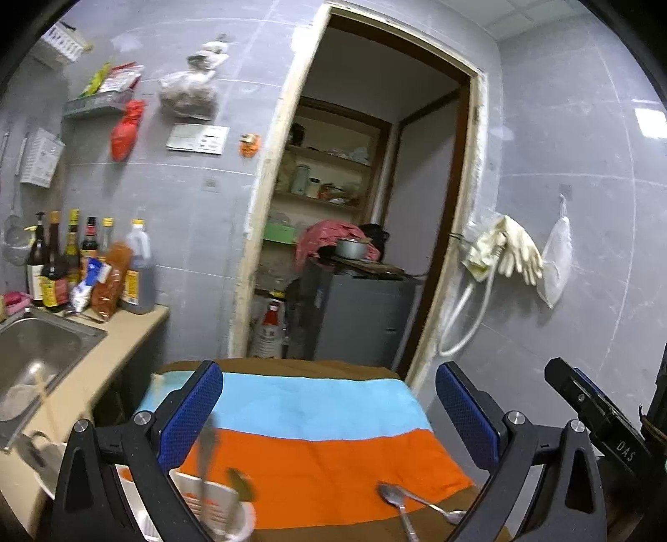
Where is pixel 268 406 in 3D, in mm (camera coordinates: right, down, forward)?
(-102, 192, 391)

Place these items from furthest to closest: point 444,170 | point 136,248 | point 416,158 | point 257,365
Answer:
point 416,158, point 444,170, point 136,248, point 257,365

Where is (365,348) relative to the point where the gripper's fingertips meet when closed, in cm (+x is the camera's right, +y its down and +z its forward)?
(18.9, 26.7, 119.9)

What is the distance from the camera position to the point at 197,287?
2.251 ft

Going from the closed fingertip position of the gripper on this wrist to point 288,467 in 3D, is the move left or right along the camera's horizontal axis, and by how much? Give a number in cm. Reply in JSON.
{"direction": "left", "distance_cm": 5.5}

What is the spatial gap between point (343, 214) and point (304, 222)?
0.337 metres

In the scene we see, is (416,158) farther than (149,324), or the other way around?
(416,158)

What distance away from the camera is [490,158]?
2.562 feet

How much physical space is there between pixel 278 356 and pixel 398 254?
1.097 meters

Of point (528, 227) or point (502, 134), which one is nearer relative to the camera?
point (528, 227)

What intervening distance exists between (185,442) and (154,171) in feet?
2.548

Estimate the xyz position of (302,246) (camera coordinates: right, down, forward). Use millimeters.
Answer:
(-198, -330, 1887)

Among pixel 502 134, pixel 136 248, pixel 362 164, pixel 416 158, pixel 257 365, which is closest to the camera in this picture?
pixel 257 365

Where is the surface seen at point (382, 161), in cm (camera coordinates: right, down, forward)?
(43.3, -106.7, 190.0)

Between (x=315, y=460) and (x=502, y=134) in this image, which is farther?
(x=502, y=134)

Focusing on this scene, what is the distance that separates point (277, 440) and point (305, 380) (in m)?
0.165

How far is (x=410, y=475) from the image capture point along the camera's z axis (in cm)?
30.7

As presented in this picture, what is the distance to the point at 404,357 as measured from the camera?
108.5 cm

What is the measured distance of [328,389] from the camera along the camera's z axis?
0.475m

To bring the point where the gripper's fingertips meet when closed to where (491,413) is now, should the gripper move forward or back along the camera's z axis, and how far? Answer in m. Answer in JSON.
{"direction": "back", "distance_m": 0.061}

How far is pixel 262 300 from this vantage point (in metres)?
2.008

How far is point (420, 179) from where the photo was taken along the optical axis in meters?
1.460

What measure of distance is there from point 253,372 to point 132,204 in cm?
60.7

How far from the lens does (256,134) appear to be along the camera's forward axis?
0.608 m

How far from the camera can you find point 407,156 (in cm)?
162.7

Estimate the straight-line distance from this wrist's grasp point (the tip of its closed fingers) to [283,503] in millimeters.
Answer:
249

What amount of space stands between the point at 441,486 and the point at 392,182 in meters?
1.957
